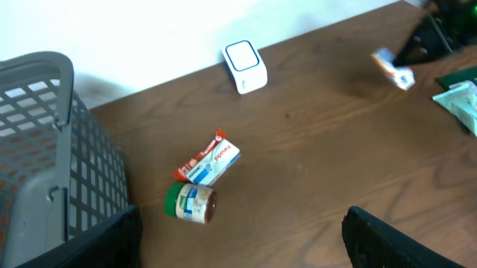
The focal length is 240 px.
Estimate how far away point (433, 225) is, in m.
0.451
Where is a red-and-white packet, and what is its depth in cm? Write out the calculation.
Pixel: (179, 174)
Opposite edges: (177, 179), (224, 134)
Apparent size = √((224 - 177)² + (179 - 134)²) = 65 px
Physical size ≈ 15.1 cm
Distance from the camera = focal length × physical size / apparent size = 240 × 15.1 / 65 = 55.8 cm
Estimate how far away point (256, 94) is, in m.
0.662
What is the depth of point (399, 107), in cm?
60.1
